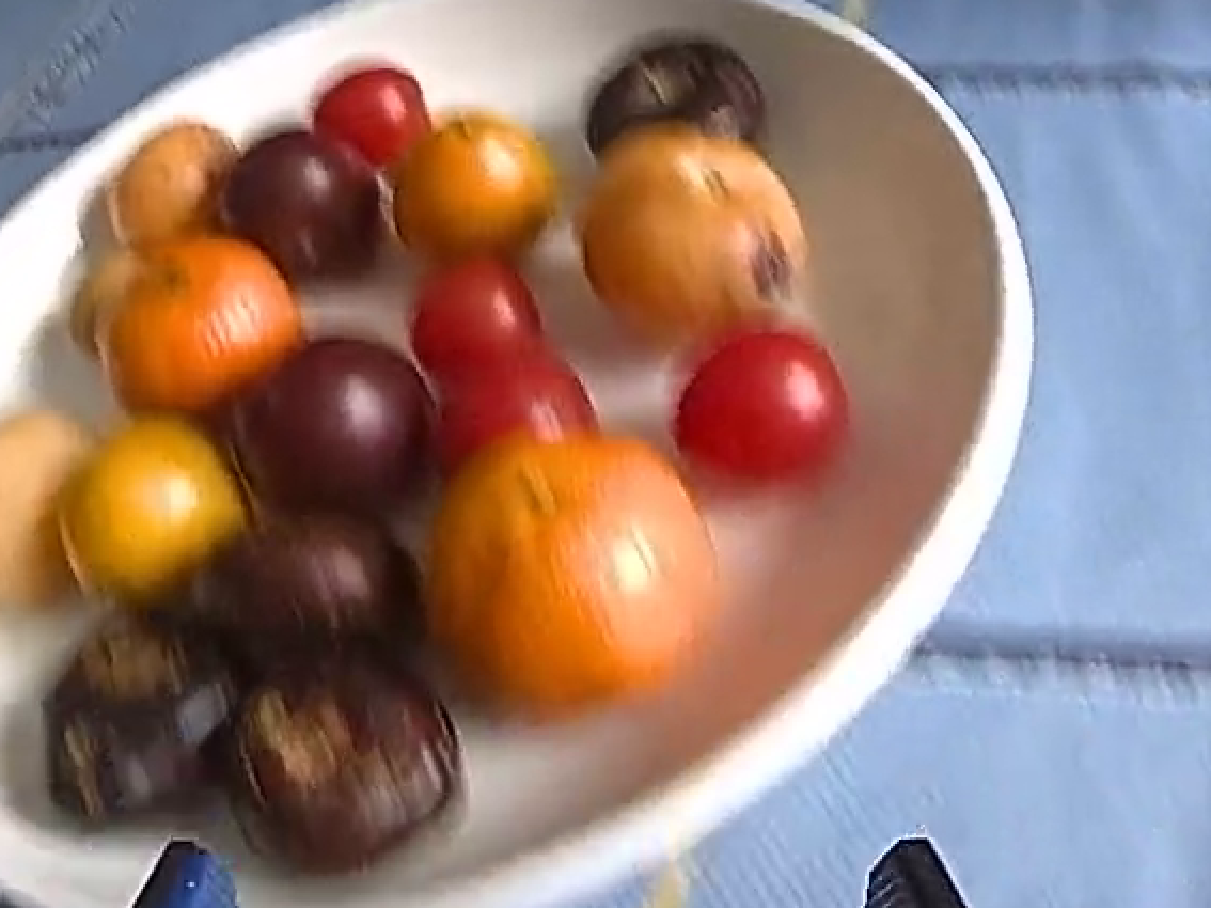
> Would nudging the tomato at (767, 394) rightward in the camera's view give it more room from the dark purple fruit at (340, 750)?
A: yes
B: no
A
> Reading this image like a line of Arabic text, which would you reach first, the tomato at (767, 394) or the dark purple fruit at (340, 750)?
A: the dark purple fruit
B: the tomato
B
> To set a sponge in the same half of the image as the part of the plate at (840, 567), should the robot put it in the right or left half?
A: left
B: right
B
